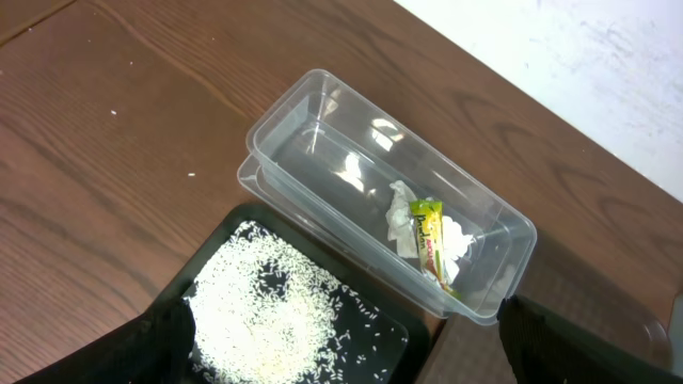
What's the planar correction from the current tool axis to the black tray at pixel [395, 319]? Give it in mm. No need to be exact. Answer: 63 mm right, then 253 mm down
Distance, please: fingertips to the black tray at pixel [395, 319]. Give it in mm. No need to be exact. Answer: Around 355 mm
